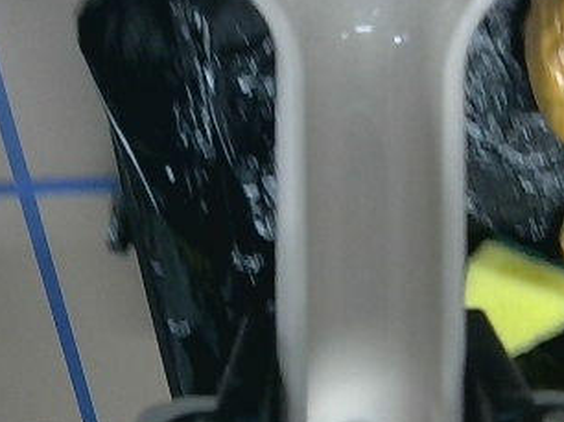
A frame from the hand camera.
depth of the point at [34, 54]
Answer:
Around 42.9cm
How far from the camera would you say the point at [34, 334] is?
Answer:
Around 50.6cm
Please report the distance between the lens and the point at [341, 13].
Answer:
Around 14.5cm
